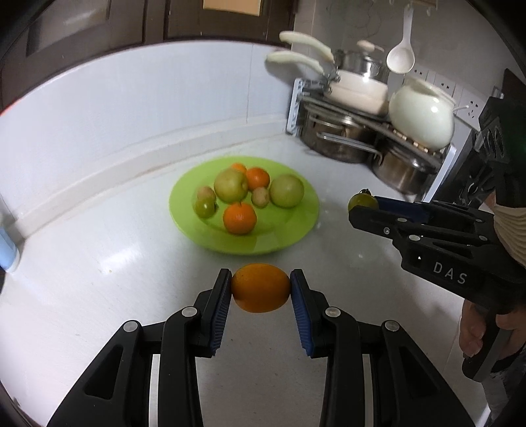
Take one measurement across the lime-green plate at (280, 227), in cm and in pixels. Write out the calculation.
True size ~ 21.6 cm
Edge pixels: (169, 205), (318, 205)
Size in the image = 318 - 169 = 149 px
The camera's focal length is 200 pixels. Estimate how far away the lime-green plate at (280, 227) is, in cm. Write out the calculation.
Depth = focal length * true size / size in the image = 200 * 21.6 / 149 = 29.0 cm
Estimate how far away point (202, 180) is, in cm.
31.8
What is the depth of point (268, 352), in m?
0.164
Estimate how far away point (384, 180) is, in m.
0.405
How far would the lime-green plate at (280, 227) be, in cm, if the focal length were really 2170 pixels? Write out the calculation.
Depth = focal length * true size / size in the image = 2170 * 21.6 / 149 = 314.6 cm
